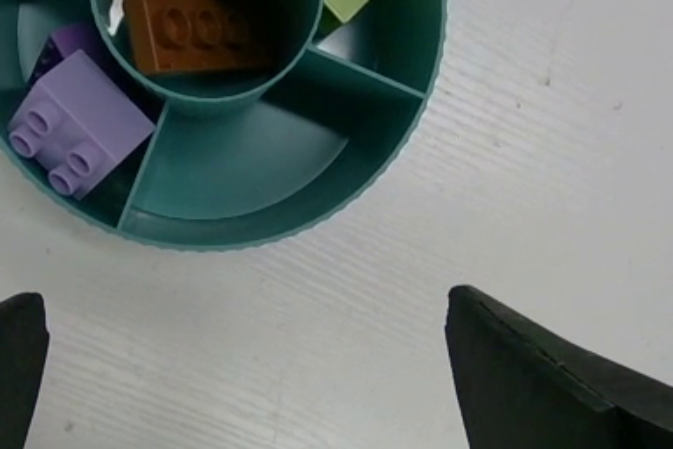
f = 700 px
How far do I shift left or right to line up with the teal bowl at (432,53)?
Probably 5.7 cm right.
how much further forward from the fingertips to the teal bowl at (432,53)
9.8 cm ahead.
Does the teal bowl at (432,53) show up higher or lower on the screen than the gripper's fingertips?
In the image, the teal bowl at (432,53) appears higher than the gripper's fingertips.
